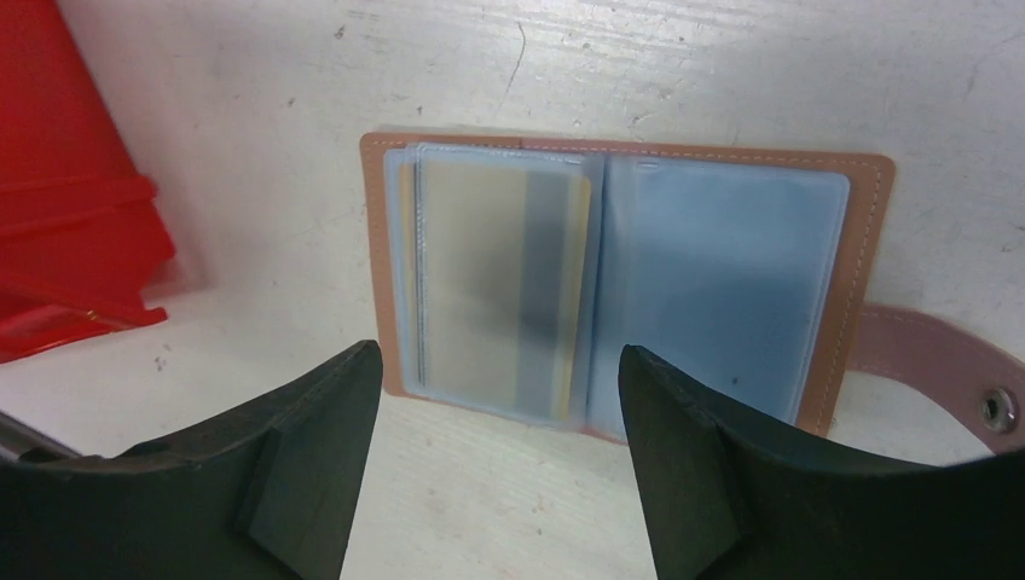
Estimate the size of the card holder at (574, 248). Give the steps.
Physical size ≈ 16.2 cm
Edges: (374, 279), (860, 302)
Size in the image = √((860 - 374)² + (302 - 279)²) = 487 px
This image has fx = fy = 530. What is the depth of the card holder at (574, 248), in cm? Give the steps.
Distance = focal length × physical size / size in the image = 530 × 16.2 / 487 = 17.6 cm
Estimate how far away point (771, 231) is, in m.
0.142
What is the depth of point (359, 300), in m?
0.214
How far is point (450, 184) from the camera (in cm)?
17.0
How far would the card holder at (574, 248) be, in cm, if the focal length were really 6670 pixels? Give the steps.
Distance = focal length × physical size / size in the image = 6670 × 16.2 / 487 = 221.9 cm
